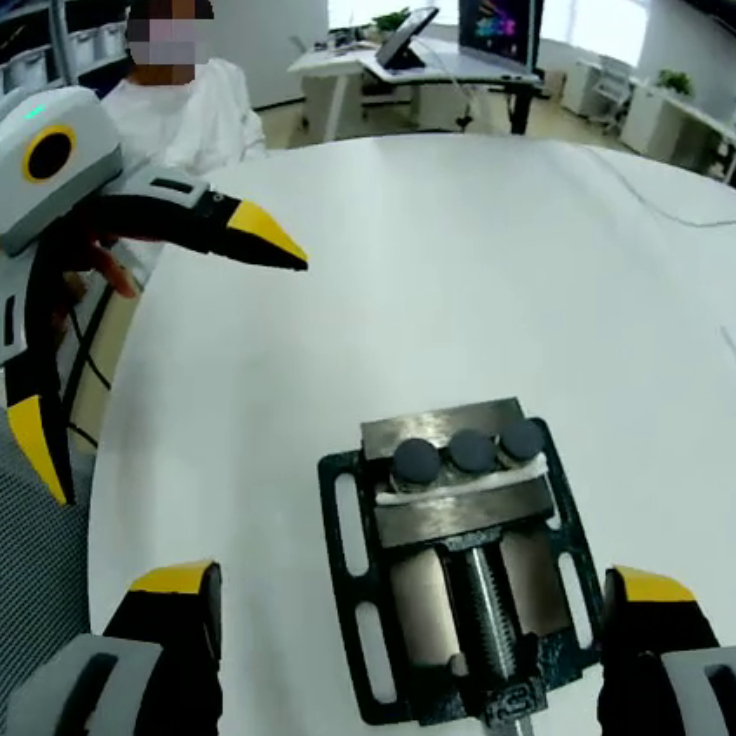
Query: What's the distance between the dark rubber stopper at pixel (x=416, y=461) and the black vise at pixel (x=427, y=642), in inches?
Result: 3.2
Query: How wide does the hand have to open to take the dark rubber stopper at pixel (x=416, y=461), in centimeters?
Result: 1.9
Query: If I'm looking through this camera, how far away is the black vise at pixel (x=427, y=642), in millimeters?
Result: 134
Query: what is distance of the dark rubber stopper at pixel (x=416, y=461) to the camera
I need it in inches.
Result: 5.5
